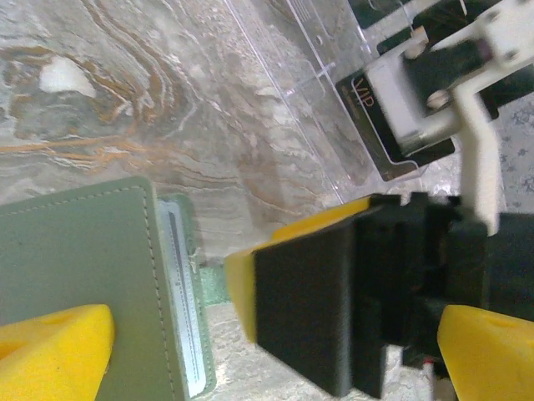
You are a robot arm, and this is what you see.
What's the approach distance from the fingertips to the black credit card at column 380, row 125 (centimeters)? No need to be exact.
18 centimeters.

How much should the hand move in the plane at right angles to the fingers to point right at the black credit card at column 380, row 125 (centimeters)? No need to be exact.
Right by 8 centimeters / up by 2 centimeters.

